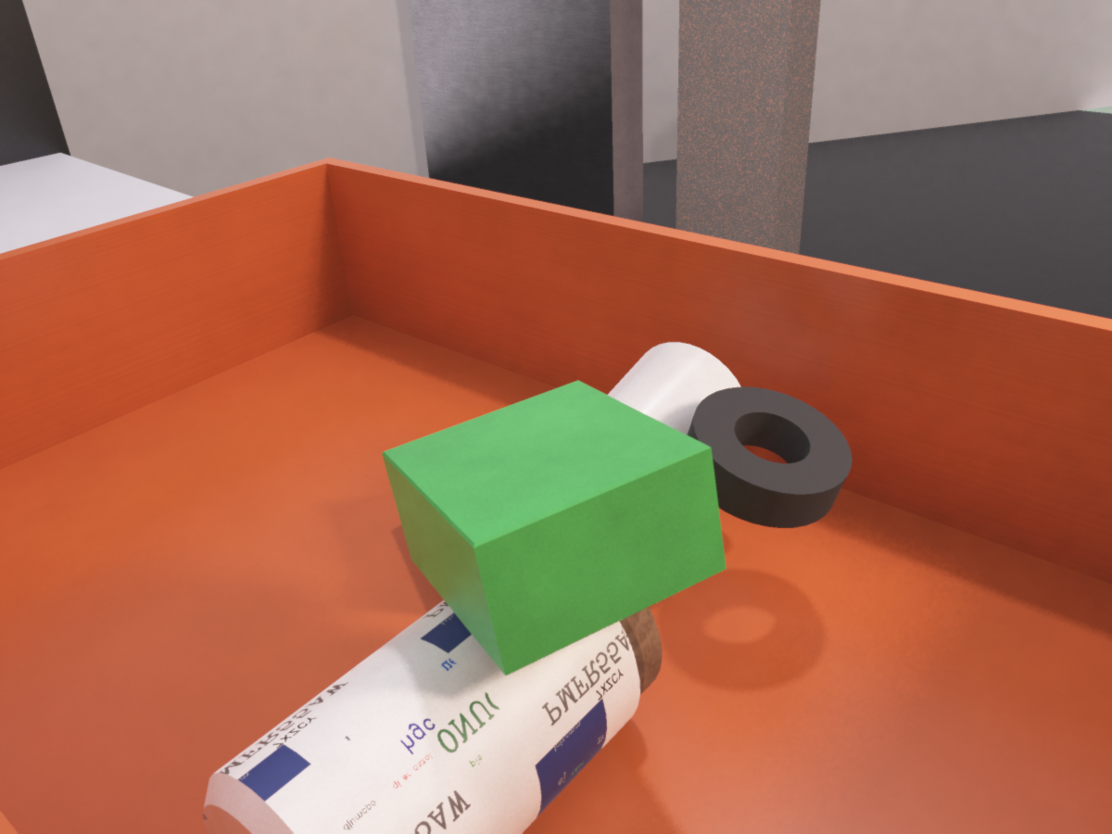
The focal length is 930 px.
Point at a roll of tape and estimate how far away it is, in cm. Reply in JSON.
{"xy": [782, 435], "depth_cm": 39.7}
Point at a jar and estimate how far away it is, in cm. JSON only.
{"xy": [437, 737], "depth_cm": 26.9}
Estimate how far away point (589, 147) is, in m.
2.701
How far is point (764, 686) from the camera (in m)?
0.371
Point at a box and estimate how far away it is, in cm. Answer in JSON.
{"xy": [556, 518], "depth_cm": 26.5}
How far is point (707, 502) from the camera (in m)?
0.290
